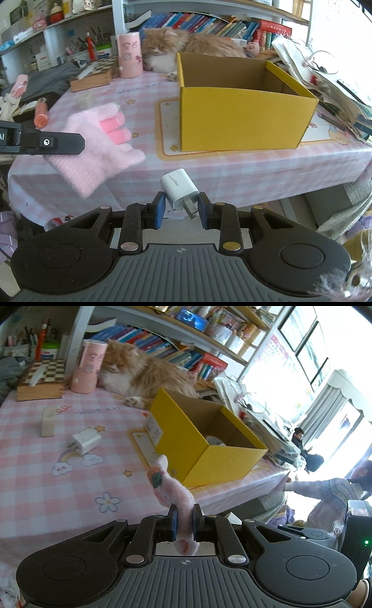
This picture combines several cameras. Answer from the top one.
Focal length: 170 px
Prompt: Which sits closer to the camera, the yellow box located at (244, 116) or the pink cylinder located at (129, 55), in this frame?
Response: yellow box

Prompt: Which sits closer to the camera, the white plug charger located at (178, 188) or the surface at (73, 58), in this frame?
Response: white plug charger located at (178, 188)

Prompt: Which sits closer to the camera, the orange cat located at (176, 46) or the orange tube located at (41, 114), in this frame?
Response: orange tube

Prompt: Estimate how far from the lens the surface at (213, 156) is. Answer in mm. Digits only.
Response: 286

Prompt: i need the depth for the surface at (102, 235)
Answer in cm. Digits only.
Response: 6

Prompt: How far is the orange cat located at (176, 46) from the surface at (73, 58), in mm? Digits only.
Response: 604

